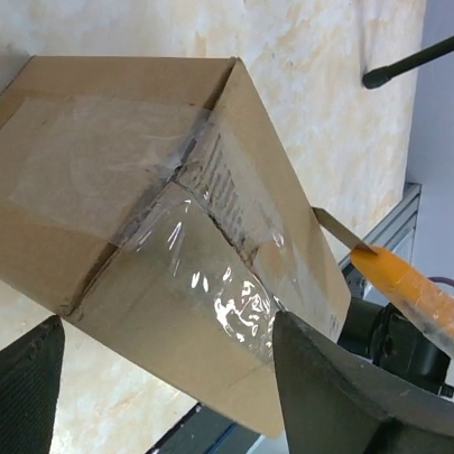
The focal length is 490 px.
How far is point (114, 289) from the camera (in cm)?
13.7
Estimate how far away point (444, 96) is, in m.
0.66
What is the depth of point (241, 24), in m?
0.33
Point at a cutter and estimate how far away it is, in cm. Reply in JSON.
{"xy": [451, 322], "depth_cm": 19.9}
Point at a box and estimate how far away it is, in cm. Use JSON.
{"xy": [114, 194], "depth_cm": 14.4}
